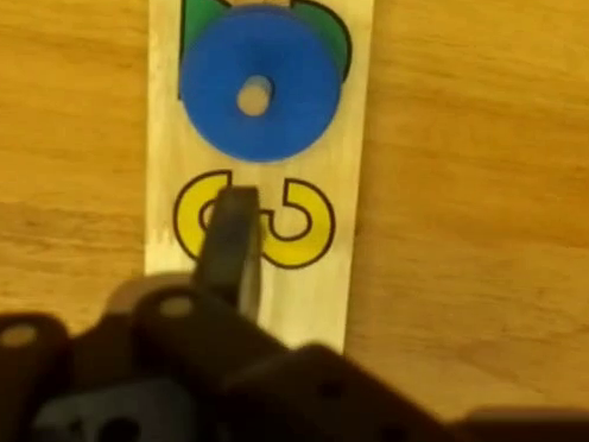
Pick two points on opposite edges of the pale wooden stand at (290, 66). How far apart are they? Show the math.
Actual span ≈ 5.6 cm
Endpoints: (149, 56), (368, 73)
Apparent span = √((368 − 149)² + (73 − 56)²) = 220 px
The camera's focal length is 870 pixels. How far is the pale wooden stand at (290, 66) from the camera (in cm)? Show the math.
Distance from the camera = focal length × actual span ÷ apparent span = 870 × 5.6 ÷ 220 = 22.1 cm
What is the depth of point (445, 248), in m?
0.24
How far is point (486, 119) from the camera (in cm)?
23.3
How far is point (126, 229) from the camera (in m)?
0.24
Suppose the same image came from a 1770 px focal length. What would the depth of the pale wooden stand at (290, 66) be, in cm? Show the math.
Distance from the camera = focal length × actual span ÷ apparent span = 1770 × 5.6 ÷ 220 = 45.1 cm
